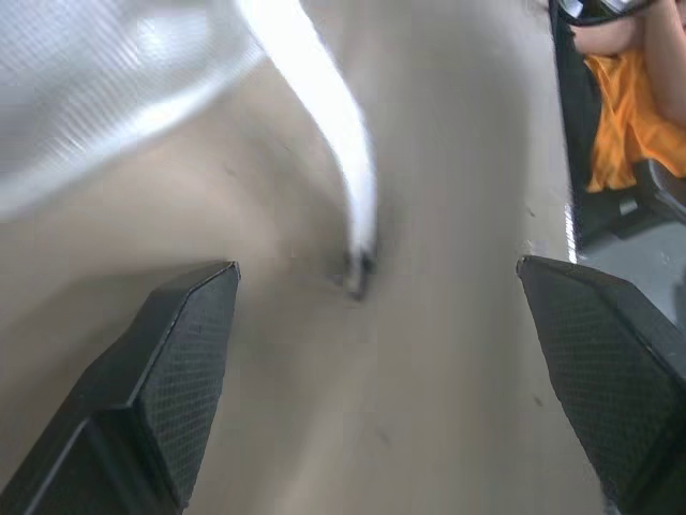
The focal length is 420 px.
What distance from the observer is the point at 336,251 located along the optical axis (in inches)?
4.47

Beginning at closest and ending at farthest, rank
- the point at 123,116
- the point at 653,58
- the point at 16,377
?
1. the point at 16,377
2. the point at 123,116
3. the point at 653,58

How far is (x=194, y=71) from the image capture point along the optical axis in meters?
0.11

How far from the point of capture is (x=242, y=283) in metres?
0.10

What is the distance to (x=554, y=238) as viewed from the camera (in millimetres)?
167

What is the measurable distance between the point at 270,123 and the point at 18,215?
63 millimetres

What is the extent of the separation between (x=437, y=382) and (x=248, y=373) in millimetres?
51

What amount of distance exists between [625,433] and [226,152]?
10.2 cm

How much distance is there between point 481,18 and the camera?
0.21 metres

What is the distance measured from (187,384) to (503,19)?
0.792ft

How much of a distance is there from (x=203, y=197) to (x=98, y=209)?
0.02 metres

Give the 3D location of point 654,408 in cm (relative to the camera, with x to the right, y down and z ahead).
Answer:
(4.3, 2.2, 6.0)

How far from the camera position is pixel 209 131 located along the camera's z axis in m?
0.11

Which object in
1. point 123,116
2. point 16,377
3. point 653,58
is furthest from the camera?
point 653,58

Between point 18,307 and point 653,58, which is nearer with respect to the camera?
point 18,307

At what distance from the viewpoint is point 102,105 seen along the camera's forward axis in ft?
0.30

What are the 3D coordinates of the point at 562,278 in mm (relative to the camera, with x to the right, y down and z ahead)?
(43, 5, 85)

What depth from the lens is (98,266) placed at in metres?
0.08

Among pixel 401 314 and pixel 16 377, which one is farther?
pixel 401 314

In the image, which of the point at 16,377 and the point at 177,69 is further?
the point at 177,69

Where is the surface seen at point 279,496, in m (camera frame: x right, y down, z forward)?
(-0.014, 0.048, 0.083)

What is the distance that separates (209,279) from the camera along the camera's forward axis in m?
0.09

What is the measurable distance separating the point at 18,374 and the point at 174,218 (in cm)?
4.2
